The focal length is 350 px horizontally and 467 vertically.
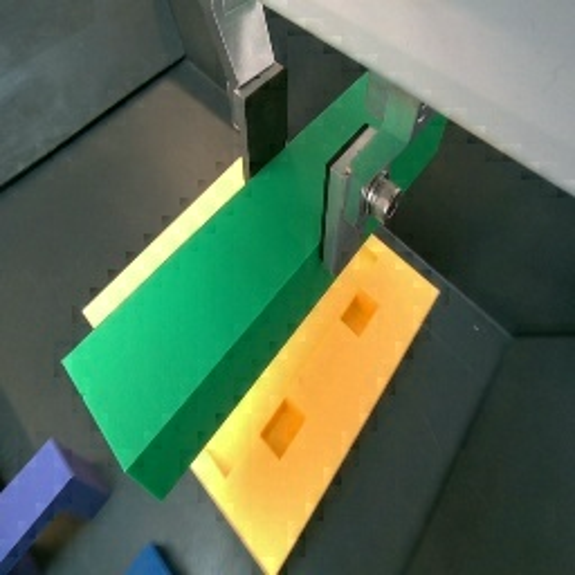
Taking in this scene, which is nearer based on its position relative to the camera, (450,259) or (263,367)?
(263,367)

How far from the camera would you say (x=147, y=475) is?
11.3 cm

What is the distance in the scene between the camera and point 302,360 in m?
0.305

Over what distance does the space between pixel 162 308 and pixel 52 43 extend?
0.485 metres

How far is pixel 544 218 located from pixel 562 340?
0.315ft

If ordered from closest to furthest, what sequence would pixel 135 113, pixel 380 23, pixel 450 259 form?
pixel 380 23, pixel 450 259, pixel 135 113

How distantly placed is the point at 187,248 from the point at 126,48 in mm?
478

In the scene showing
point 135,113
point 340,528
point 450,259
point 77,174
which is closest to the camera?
point 340,528

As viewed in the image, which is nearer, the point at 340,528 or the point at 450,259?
the point at 340,528

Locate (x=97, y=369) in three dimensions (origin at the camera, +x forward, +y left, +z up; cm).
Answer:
(11.6, 6.1, -2.1)

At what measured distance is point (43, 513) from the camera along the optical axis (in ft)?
0.772

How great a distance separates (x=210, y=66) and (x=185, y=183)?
15.8 centimetres

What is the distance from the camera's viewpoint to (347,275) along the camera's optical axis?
0.339m

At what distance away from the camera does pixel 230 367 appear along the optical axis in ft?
0.410

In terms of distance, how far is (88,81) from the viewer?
0.479 meters

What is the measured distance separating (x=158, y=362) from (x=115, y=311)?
0.024m

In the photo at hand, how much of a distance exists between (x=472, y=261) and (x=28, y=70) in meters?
0.559

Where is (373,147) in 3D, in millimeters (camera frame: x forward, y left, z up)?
(115, -31, 35)

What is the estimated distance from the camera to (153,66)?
1.715ft

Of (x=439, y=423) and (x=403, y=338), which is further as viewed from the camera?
(x=439, y=423)

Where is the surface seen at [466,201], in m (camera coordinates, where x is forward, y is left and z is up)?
(0.328, -0.174, 0.061)

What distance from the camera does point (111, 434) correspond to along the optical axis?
4.24 inches

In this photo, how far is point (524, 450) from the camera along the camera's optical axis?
0.280 m
